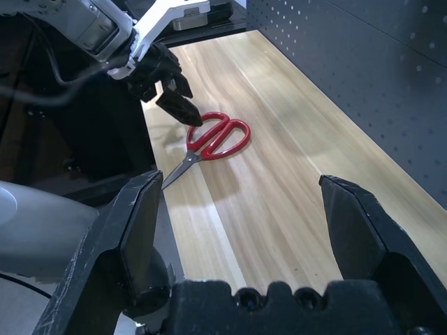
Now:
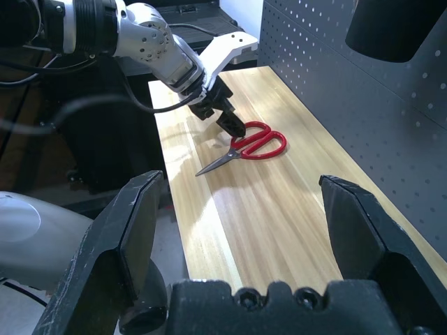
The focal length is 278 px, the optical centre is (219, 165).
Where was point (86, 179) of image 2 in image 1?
[84, 167]
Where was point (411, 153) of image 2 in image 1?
[412, 103]
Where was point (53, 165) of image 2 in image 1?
[50, 156]
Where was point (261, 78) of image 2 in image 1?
[249, 43]
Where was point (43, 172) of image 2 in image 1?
[41, 164]
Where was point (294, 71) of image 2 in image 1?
[283, 31]
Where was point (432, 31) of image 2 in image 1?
out of view
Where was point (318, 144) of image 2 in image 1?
[313, 105]
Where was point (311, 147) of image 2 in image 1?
[305, 109]
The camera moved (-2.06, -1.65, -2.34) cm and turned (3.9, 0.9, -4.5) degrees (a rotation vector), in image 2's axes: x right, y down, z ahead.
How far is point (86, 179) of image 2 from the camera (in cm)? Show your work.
Same point in image 1: (84, 167)
Lens distortion: small
Without the rotation = (84, 167) rotated by (-3.9, -0.9, 4.5) degrees = (78, 175)
Disparity in x = 78 - 86 = -8 px, too small to triangulate
Depth by eye: about 105.6 cm
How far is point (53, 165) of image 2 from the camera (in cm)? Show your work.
Same point in image 1: (50, 156)
Lens distortion: small
Without the rotation = (50, 156) rotated by (-3.9, -0.9, 4.5) degrees = (45, 161)
Disparity in x = 45 - 53 = -8 px, too small to triangulate
Depth by eye: about 124.2 cm
